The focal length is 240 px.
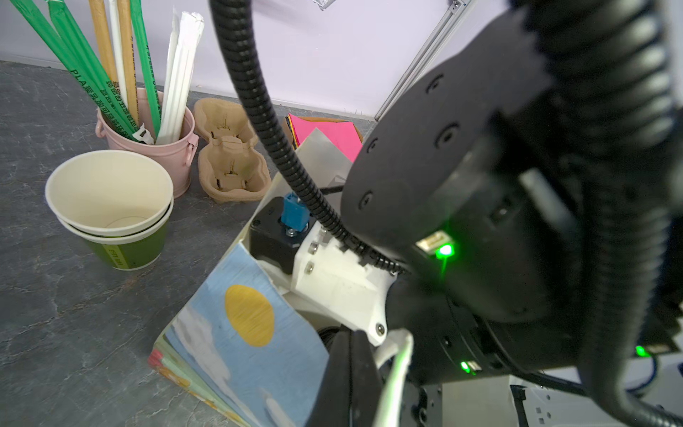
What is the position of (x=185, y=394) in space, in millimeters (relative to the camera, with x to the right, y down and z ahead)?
(-184, 196, 273)

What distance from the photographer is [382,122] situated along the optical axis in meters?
0.09

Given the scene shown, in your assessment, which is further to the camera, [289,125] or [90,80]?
[289,125]

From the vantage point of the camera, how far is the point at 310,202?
11.4 cm

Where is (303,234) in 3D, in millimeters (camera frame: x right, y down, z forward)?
(-23, 13, 134)

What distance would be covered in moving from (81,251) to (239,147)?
239 mm

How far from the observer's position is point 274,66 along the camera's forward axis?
581 mm

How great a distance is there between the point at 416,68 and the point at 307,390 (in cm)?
84.9

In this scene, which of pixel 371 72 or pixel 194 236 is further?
pixel 371 72

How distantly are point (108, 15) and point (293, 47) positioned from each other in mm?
370

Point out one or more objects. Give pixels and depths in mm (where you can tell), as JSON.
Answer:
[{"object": "white cord handle", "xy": [403, 354]}, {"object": "spare pulp tray", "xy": [233, 163], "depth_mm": 423}]

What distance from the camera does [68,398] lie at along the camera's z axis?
0.764ft

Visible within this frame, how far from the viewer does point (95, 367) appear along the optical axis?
0.824 feet

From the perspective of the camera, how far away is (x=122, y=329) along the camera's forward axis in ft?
0.90

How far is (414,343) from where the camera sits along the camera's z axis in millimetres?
123

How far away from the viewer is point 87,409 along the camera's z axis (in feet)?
0.77

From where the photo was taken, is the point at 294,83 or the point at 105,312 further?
the point at 294,83

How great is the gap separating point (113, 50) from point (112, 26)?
0.075 feet
